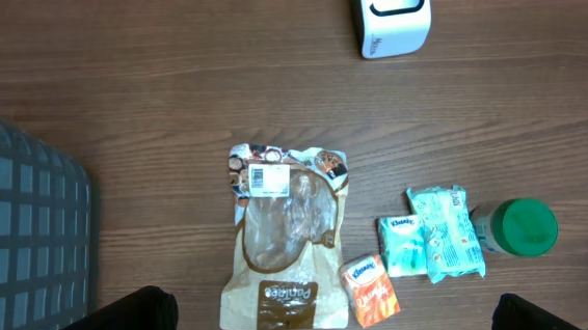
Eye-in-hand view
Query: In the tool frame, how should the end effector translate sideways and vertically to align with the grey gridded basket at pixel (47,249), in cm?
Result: 26.1 centimeters to the left, then 11.2 centimeters down
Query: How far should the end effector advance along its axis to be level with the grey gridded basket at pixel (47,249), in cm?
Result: 17.6 centimeters
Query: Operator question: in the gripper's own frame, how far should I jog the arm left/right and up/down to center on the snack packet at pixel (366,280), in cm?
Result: 3.8 centimeters to the right, then 20.4 centimeters down
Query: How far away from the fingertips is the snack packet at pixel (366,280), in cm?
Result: 31.8 centimeters
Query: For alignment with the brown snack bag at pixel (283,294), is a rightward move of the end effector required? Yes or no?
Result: no
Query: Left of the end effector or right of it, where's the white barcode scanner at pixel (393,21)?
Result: right
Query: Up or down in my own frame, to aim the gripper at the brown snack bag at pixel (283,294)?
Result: down
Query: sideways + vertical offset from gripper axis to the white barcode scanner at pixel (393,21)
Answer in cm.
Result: 7.3 centimeters to the right, then 7.5 centimeters up
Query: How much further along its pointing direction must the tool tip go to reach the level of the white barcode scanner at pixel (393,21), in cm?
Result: 39.8 centimeters
